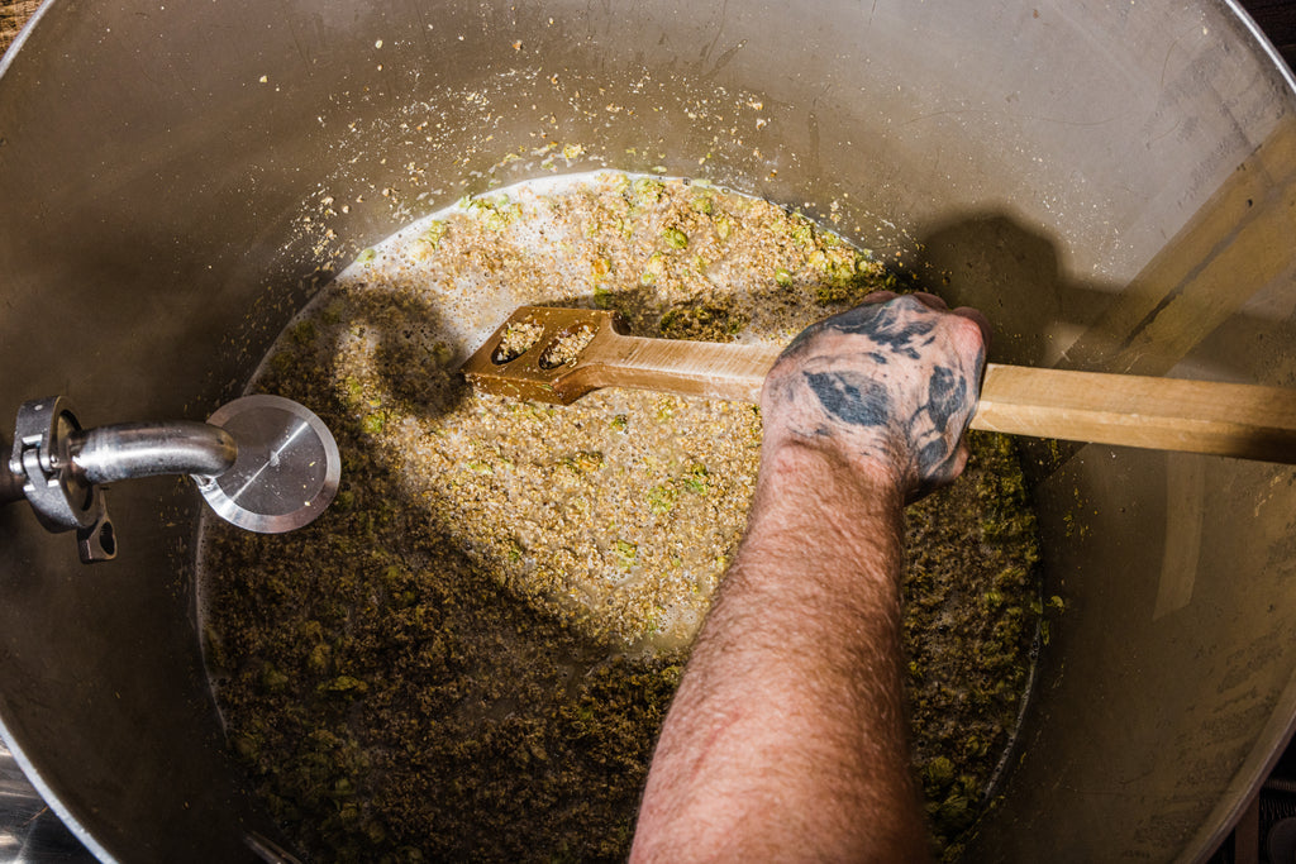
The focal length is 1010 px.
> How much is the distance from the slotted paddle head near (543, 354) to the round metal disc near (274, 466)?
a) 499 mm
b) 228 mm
b) 228 mm
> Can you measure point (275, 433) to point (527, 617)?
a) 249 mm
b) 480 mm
a) 249 mm
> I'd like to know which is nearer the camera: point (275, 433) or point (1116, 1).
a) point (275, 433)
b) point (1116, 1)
b) point (1116, 1)
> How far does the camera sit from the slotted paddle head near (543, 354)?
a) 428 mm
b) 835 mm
b) 835 mm
